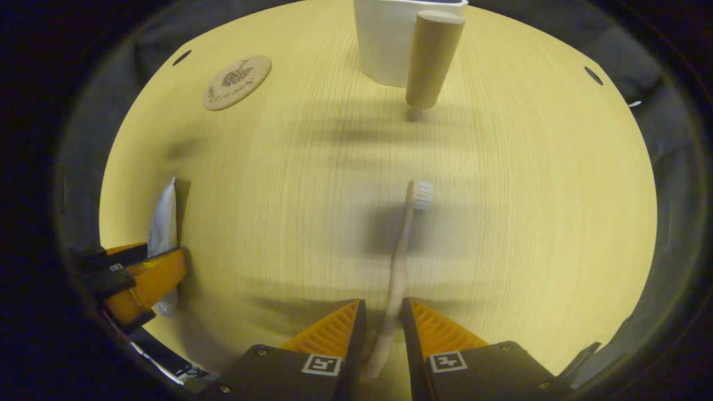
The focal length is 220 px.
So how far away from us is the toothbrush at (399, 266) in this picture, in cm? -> 14 centimeters
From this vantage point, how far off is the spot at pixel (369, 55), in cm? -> 13 centimeters
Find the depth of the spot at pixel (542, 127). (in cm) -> 14 centimeters
